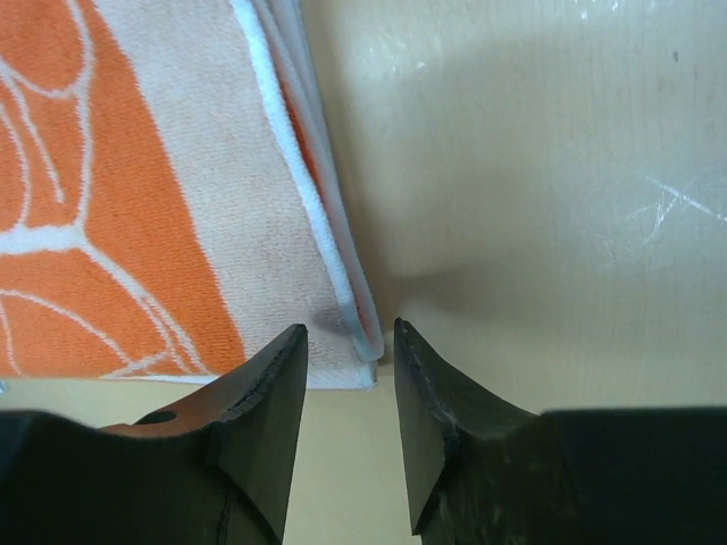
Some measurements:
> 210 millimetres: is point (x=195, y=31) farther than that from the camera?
no
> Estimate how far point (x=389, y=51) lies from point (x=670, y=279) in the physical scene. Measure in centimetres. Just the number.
10.7
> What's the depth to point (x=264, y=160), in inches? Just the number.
5.7
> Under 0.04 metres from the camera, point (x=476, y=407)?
no
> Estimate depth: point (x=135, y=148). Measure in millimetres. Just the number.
157
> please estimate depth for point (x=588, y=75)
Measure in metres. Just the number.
0.118
